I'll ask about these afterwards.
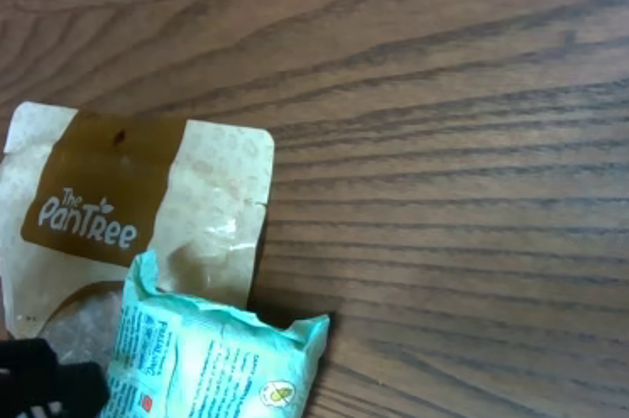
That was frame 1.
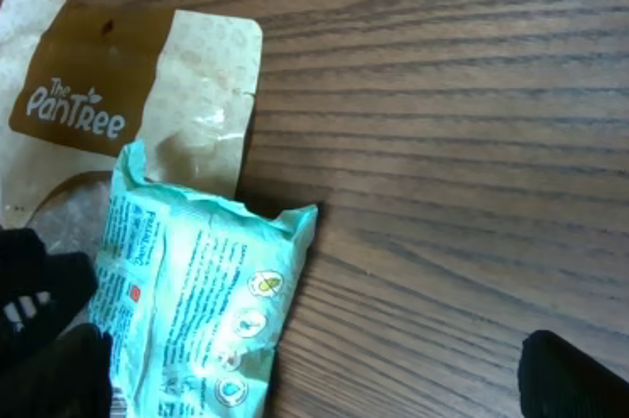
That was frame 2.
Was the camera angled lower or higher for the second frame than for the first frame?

lower

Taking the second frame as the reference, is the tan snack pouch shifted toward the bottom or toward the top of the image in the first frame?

toward the bottom

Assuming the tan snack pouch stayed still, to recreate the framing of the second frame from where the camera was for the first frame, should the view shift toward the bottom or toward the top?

toward the bottom

